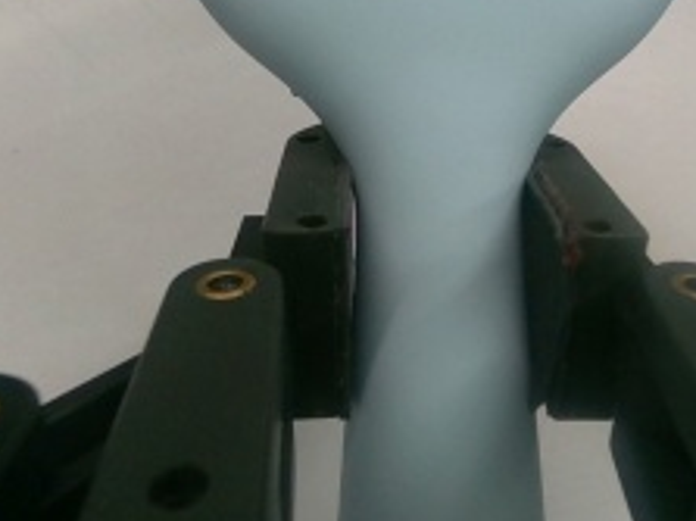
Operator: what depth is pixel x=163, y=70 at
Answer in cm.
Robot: ~20.4 centimeters
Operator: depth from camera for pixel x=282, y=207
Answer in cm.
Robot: ~8.6 centimeters
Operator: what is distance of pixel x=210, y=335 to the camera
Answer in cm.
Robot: ~7.0 centimeters
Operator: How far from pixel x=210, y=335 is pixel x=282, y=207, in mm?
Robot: ~23 millimeters
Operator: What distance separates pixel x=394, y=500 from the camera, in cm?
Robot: ~8.8 centimeters
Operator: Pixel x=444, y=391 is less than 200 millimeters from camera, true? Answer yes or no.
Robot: yes
